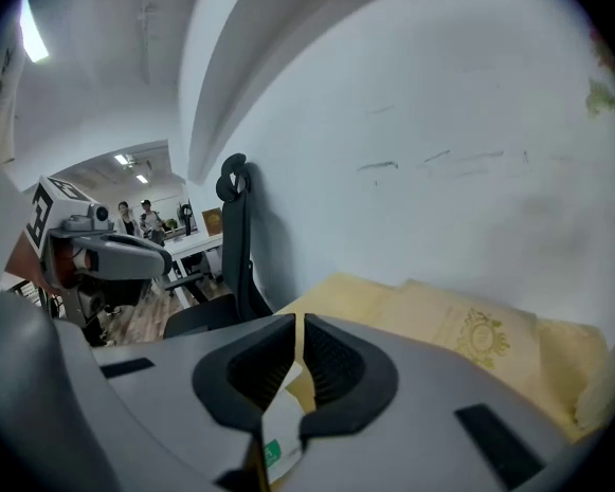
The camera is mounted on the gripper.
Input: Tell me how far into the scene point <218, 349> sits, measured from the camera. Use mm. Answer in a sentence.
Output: I'd say 56 millimeters.
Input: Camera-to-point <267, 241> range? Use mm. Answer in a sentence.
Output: I'd estimate 735 millimeters.
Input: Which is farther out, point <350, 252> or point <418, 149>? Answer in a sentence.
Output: That would be point <350, 252>.
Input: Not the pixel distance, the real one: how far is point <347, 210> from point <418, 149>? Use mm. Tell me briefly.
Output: Looks like 186 millimeters.
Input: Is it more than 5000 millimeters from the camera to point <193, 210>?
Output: No.
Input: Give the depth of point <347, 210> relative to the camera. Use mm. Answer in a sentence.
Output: I'd estimate 351 millimeters.
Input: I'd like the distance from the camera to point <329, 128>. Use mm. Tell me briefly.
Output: Roughly 302 millimeters.
